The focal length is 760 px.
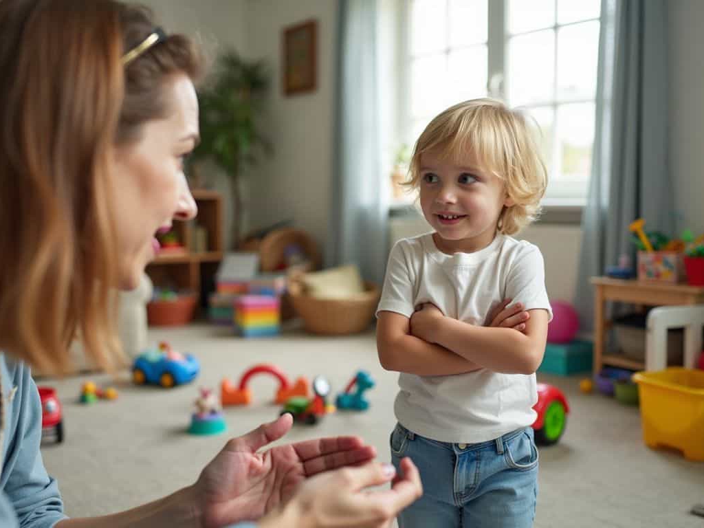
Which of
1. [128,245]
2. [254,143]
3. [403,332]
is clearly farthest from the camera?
[254,143]

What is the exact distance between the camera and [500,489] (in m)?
1.23

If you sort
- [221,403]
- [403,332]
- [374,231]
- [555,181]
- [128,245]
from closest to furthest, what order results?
[128,245], [403,332], [221,403], [555,181], [374,231]

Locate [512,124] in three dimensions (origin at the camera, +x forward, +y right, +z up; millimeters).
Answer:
(1309, 273, 239)

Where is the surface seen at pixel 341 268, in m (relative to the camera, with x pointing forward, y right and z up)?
(4.74, -0.07, -0.03)

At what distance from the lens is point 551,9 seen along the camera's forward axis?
153 inches

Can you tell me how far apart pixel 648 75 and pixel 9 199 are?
10.1 feet

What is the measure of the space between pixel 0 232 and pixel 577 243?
3318 millimetres

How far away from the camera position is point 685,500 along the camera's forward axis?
200 centimetres

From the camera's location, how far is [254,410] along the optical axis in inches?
113

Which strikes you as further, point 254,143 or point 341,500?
point 254,143

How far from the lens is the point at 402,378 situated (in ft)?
4.40

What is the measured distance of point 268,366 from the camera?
2.95 metres

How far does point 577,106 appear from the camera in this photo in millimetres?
3838

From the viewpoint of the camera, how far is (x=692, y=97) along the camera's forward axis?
3185 millimetres

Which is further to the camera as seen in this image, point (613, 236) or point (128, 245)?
point (613, 236)

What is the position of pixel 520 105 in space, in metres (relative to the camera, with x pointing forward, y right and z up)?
(4.02, 0.88, 0.83)

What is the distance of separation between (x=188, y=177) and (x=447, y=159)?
4538 millimetres

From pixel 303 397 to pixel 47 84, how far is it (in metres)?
2.29

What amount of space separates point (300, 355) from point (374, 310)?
850 millimetres

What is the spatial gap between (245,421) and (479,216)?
1694mm

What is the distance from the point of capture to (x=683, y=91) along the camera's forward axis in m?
3.22

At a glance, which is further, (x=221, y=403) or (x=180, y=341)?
(x=180, y=341)
